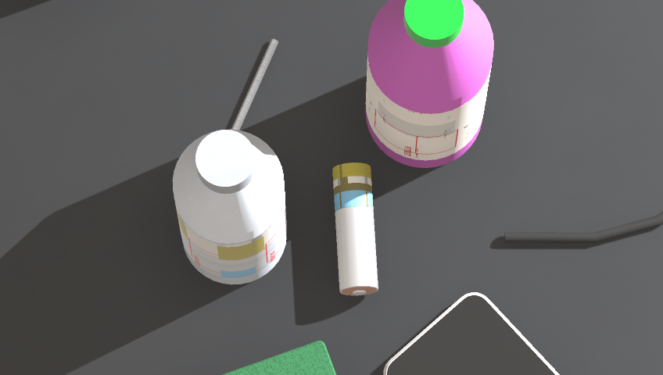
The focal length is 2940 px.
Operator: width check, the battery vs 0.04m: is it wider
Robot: no
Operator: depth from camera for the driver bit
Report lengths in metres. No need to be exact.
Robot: 1.6m
